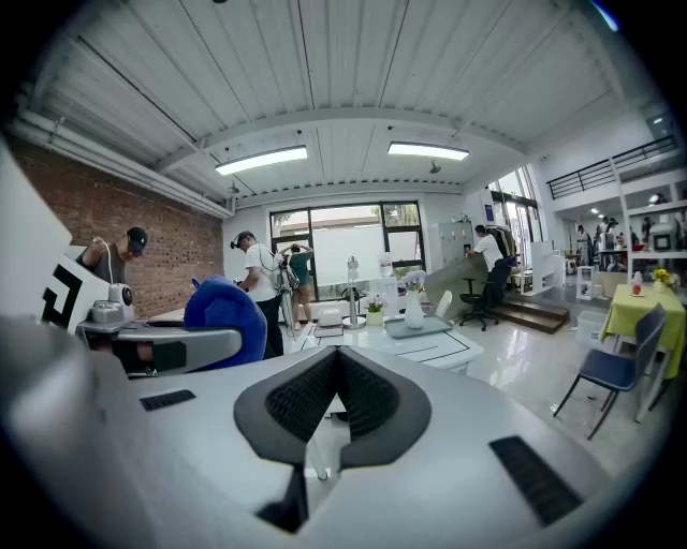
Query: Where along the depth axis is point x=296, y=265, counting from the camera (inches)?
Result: It's 117.6 in away.
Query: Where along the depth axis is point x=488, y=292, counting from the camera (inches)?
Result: It's 81.6 in away.
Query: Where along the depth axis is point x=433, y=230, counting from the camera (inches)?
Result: It's 123.7 in away.
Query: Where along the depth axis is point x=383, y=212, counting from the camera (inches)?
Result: It's 144.1 in away.
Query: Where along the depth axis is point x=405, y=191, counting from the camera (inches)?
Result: It's 131.7 in away.
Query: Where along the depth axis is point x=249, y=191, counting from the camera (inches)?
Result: It's 118.1 in away.
